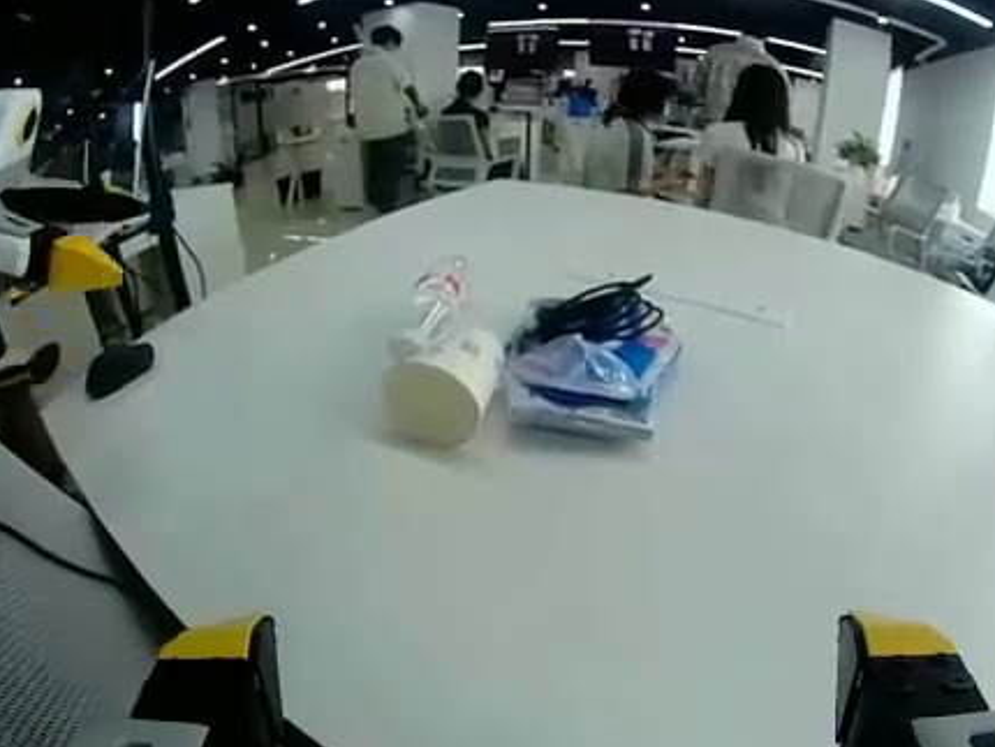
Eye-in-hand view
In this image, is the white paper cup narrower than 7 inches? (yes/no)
Yes.
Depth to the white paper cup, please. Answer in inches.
12.5 inches.
